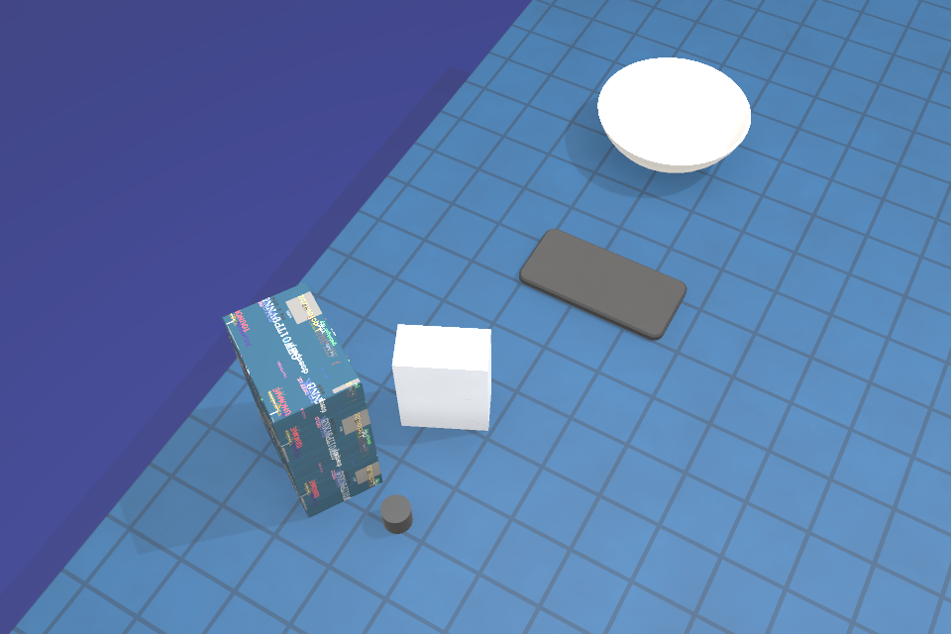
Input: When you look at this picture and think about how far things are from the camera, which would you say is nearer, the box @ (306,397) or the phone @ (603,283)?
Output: The box.
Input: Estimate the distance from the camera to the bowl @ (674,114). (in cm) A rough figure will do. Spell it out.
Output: One hundred three centimetres.
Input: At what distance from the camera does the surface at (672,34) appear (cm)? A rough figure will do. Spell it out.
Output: One hundred eleven centimetres.
